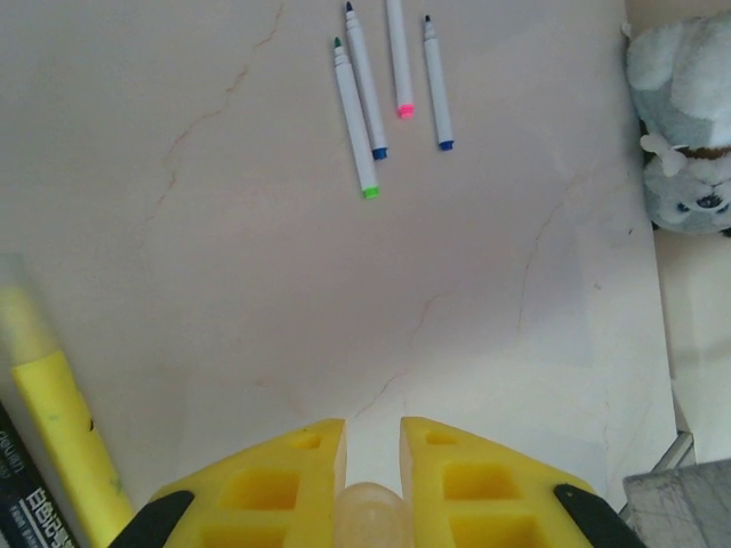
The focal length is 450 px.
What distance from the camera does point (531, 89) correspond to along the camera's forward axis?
37.4 centimetres

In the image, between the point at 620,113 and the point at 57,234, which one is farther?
the point at 620,113

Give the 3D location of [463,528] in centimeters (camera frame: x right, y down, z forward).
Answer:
(1.2, 3.3, 5.7)

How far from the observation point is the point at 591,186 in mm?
436

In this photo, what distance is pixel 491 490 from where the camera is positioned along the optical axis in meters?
0.072

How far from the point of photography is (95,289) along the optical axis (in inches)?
6.60

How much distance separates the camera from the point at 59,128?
0.163 meters

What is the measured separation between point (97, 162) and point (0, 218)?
0.122ft

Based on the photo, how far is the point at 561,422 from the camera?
37.9 cm

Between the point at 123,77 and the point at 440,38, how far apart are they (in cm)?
20.8

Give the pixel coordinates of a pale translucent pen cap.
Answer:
(368, 515)

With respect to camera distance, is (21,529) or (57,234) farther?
(57,234)

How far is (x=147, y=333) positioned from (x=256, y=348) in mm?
48

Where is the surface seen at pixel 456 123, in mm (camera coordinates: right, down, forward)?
(62, -103, 308)

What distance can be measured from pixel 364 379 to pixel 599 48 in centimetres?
43.9

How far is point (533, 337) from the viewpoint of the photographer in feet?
1.173

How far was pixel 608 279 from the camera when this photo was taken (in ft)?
1.479

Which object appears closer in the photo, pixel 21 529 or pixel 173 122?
pixel 21 529
